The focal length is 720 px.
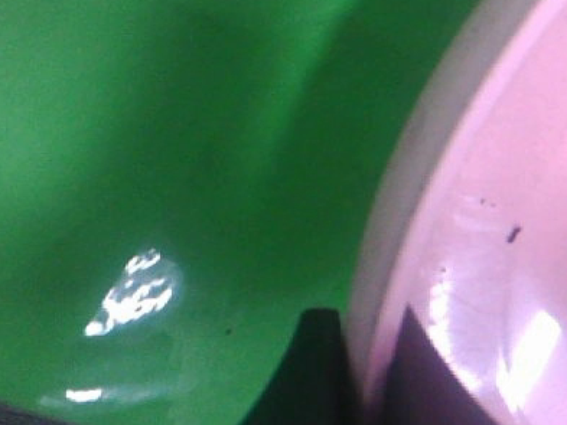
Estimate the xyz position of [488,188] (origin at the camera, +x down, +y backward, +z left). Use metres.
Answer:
(-0.004, -0.117, -0.034)

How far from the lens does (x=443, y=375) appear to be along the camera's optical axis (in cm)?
9.2

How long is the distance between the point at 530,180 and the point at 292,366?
0.055m

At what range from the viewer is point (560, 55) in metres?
0.112

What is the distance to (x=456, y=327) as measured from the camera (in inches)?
4.88

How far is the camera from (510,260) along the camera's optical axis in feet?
0.414

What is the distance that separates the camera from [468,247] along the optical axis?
0.119m

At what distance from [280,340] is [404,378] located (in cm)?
9.5

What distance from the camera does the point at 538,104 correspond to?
115 mm

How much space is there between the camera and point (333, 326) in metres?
0.109

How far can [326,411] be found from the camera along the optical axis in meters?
0.086

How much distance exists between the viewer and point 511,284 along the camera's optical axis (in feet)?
0.422

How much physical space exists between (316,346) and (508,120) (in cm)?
4.7

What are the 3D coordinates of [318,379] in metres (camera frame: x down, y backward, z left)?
(0.021, -0.092, -0.004)

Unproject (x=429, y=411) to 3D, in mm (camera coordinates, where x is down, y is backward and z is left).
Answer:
(23, -85, -17)
